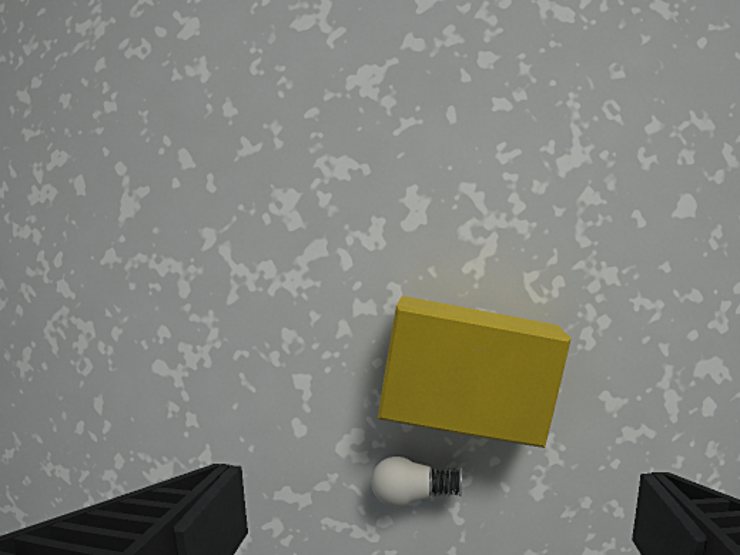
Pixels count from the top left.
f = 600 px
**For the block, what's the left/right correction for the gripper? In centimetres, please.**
1.0 centimeters right

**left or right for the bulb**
Left

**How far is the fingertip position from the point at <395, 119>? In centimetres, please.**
14.7 centimeters

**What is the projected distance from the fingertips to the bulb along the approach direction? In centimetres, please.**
10.1 centimeters

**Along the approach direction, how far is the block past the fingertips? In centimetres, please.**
8.9 centimeters

